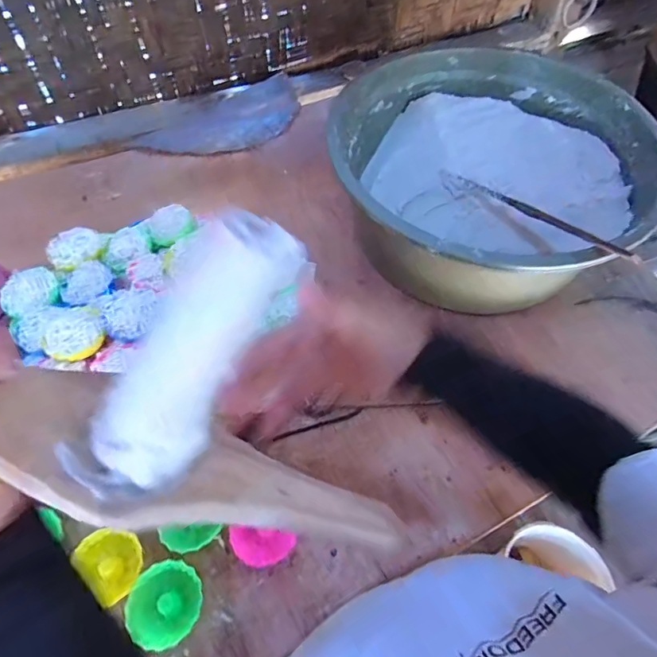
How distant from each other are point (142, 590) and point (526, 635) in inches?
12.54

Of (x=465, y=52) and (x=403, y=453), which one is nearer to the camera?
(x=403, y=453)

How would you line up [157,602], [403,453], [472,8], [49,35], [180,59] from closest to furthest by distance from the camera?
[157,602] < [403,453] < [49,35] < [180,59] < [472,8]

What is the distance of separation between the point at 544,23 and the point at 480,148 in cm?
67.7

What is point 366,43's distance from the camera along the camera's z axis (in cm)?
92.6

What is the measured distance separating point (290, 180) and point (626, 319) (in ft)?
1.72

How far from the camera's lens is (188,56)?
2.671 ft

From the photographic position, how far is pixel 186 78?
84.6cm

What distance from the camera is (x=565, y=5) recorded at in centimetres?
95.9

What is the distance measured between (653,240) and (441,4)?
0.66 meters

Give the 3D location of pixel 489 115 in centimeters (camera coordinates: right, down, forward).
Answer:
(23.1, -30.7, 63.1)

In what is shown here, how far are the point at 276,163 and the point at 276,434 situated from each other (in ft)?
1.50

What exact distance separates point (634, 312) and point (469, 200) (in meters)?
0.26

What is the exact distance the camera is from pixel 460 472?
50.8cm

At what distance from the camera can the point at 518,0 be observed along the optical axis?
0.98 meters

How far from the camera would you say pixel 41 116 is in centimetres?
81.0

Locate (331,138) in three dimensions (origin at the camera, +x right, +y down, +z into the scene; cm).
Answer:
(0.4, -23.4, 54.2)

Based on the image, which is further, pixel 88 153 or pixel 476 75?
pixel 88 153

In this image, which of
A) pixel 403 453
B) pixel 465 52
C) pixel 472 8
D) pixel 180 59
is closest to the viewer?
pixel 403 453

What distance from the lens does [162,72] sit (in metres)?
0.82

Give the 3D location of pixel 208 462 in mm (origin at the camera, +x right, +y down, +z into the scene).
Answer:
(-52, 57, 209)

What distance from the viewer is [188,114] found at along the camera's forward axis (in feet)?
2.73
